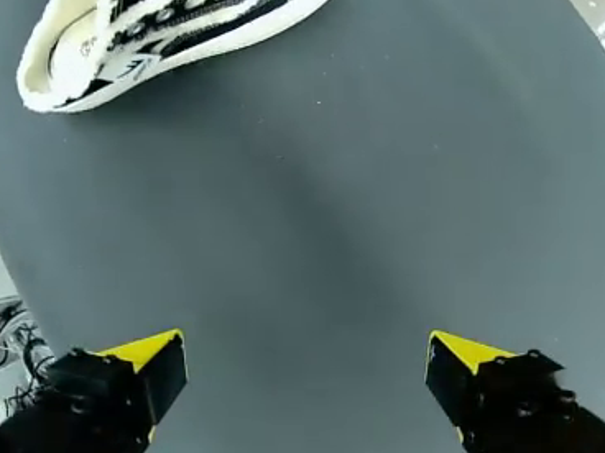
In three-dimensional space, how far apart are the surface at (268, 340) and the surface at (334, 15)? 10.6 in.
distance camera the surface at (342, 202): 9.8 in.
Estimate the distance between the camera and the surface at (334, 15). 10.0 in.
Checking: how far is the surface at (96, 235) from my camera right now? 9.4 in.
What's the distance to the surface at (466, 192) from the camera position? 10.0 in.
